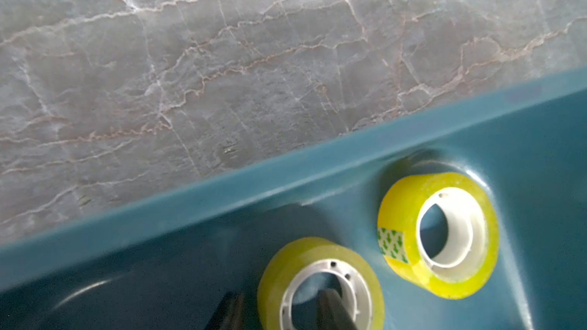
If the yellow tape roll at x=454, y=273 is dragged toward the yellow-tinted tape roll at x=309, y=250, which side of the yellow tape roll at x=454, y=273 trails, left or right?
1. right
2. left
Answer:
1
To touch the yellow-tinted tape roll at x=309, y=250 and then the yellow tape roll at x=454, y=273, should the gripper travel to the right or left?
1. left
2. right
Answer:
2
